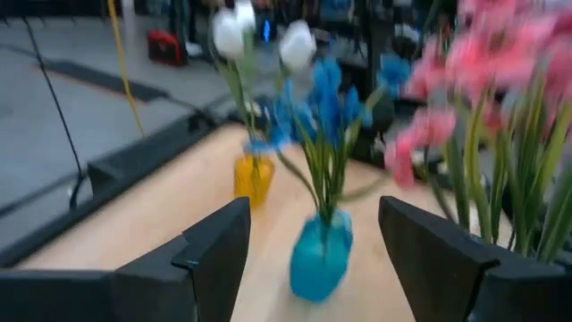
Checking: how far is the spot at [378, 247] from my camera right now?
50.2 centimetres
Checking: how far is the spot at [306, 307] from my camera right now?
38.2 centimetres
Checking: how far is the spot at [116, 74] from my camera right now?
349.2 centimetres
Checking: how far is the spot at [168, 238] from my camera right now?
43.7 centimetres
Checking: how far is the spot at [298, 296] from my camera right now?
38.6 centimetres
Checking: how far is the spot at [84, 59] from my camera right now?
372.0 centimetres
